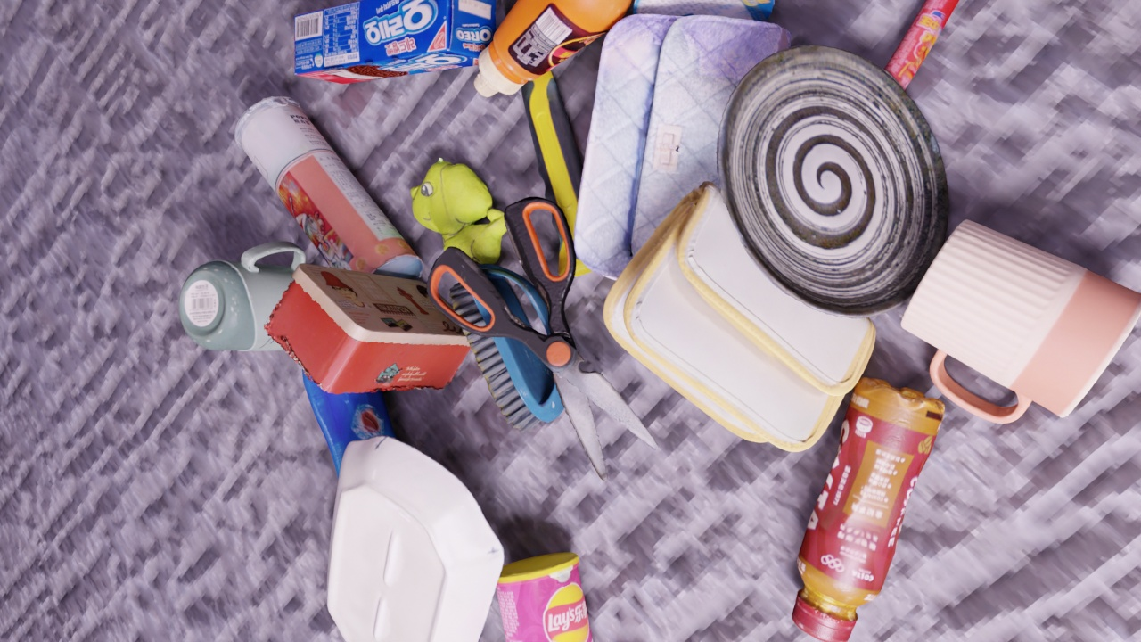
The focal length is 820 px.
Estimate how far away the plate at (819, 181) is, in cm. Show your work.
Opposite edges: (836, 48), (836, 312)
True size parallel to the image plane ≈ 17.0 cm
Size in the image = 312 − 48 = 264 px
Depth = focal length × true size / size in the image = 820 × 17.0 / 264 = 52.8 cm
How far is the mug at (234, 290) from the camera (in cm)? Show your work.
Opposite edges: (186, 332), (303, 251)
True size parallel to the image plane ≈ 13.3 cm
Size in the image = √((303 − 186)² + (332 − 251)²) = 142 px
Depth = focal length × true size / size in the image = 820 × 13.3 / 142 = 76.8 cm
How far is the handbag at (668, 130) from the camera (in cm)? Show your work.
Opposite edges: (724, 16), (589, 269)
True size parallel to the image plane ≈ 20.7 cm
Size in the image = √((724 − 589)² + (269 − 16)²) = 287 px
Depth = focal length × true size / size in the image = 820 × 20.7 / 287 = 59.1 cm
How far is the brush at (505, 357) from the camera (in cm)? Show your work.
Opposite edges: (496, 265), (524, 429)
True size parallel to the image plane ≈ 13.5 cm
Size in the image = √((524 − 496)² + (429 − 265)²) = 166 px
Depth = focal length × true size / size in the image = 820 × 13.5 / 166 = 66.7 cm
